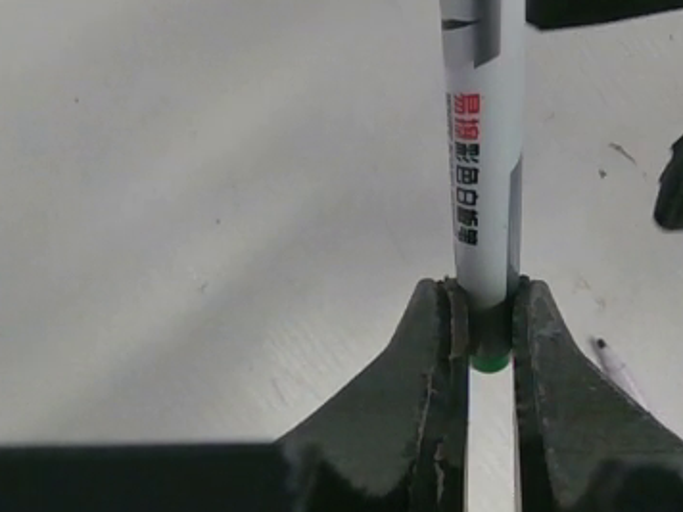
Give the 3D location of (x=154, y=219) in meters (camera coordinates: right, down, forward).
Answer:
(-0.067, -0.014, 0.328)

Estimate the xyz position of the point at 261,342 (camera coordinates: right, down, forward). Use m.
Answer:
(-0.028, 0.032, 0.330)

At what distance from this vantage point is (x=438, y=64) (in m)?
0.360

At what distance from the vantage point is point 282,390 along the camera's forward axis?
12.99 inches

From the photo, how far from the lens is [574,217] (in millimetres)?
365

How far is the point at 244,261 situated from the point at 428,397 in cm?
24.4

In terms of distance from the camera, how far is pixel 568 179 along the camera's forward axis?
36.6 centimetres

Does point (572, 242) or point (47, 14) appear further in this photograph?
point (572, 242)

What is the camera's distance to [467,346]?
0.109 m

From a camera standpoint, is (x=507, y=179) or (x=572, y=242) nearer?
(x=507, y=179)

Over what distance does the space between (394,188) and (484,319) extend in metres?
0.229

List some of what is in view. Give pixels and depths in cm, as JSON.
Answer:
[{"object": "white pen", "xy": [476, 16], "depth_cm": 9.2}]

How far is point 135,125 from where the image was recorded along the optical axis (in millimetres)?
330

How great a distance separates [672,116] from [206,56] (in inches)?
8.55

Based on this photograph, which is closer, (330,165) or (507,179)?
(507,179)

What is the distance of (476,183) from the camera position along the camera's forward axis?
109 mm

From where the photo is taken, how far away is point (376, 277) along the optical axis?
13.49 inches

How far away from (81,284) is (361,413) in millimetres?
249
